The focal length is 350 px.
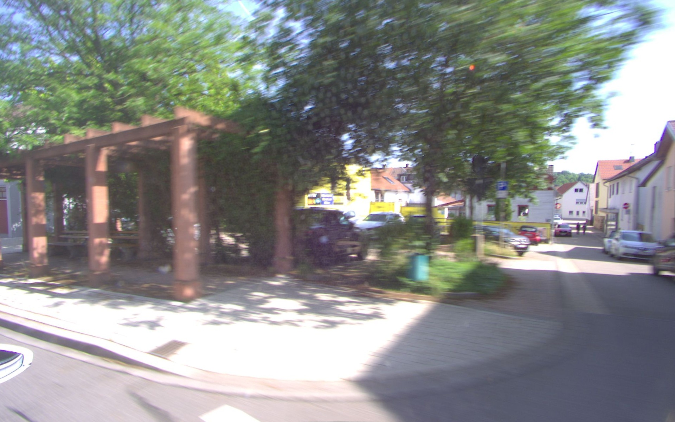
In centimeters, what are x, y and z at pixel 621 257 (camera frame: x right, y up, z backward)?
(1476, -203, -1798)

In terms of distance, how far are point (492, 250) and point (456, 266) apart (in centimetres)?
793

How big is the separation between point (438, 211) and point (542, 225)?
939 centimetres

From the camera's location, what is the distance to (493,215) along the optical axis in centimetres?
3321

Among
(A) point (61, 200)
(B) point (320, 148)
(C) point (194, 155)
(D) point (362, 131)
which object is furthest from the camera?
(A) point (61, 200)

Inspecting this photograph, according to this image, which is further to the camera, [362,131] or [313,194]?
[313,194]

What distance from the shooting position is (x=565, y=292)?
7.75 meters

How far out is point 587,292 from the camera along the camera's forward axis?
7847 millimetres

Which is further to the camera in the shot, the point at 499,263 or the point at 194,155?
the point at 499,263

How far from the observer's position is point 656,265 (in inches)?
380

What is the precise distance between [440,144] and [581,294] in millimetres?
5486

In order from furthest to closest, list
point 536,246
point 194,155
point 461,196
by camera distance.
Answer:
1. point 536,246
2. point 461,196
3. point 194,155

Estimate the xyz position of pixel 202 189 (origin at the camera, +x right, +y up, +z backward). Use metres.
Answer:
(-3.57, 0.71, -9.11)

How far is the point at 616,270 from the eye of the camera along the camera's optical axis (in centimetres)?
1362

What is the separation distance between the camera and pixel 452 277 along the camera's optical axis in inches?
296

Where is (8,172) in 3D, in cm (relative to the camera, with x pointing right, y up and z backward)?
(-1129, 146, -1182)

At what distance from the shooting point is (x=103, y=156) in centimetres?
896

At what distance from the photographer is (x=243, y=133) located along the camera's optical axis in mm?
6876

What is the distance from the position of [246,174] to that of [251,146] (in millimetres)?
1857

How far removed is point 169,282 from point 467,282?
6.21 metres

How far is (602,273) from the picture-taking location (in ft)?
40.6

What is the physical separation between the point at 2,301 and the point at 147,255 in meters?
5.43

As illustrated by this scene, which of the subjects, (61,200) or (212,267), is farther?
(61,200)
